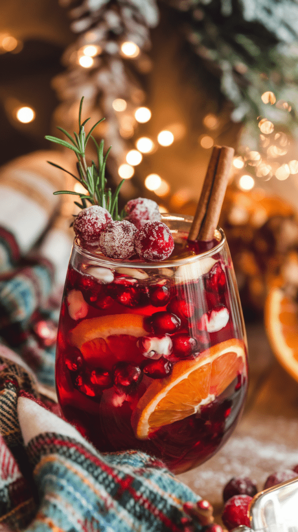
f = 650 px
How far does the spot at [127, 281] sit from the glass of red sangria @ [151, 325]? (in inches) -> I get 0.8 inches.
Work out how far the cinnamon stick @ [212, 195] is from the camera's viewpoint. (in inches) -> The camera is 13.0 inches from the cinnamon stick @ [212, 195].
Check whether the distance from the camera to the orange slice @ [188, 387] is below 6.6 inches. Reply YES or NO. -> NO
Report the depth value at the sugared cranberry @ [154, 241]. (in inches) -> That's 11.1 inches.
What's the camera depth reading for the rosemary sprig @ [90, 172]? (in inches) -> The rosemary sprig @ [90, 172] sits about 12.6 inches away.
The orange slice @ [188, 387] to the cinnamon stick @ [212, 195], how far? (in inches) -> Just about 3.9 inches.
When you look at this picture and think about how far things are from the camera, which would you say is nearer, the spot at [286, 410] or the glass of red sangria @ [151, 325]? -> The glass of red sangria @ [151, 325] is nearer the lens.
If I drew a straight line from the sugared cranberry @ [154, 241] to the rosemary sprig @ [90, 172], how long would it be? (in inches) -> About 2.4 inches apart.
